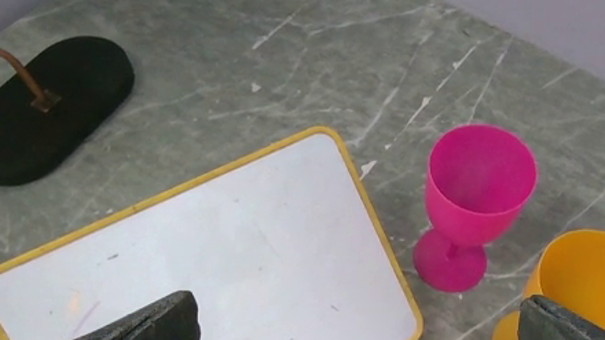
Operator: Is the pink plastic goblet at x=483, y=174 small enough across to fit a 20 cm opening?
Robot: Yes
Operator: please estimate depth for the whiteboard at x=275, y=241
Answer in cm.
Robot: 44.8 cm
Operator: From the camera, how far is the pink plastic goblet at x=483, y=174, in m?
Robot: 0.461 m
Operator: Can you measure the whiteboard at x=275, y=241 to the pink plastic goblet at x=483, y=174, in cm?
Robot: 18.4 cm
